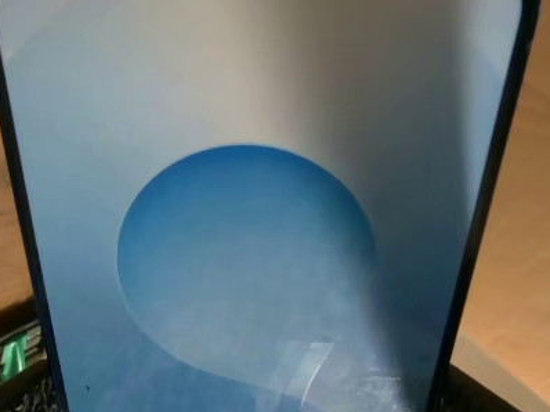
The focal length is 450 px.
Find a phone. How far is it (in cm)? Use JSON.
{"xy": [256, 120], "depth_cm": 6.9}
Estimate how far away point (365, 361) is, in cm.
8.5
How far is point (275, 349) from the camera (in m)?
0.084
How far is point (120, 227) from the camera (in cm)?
7.6
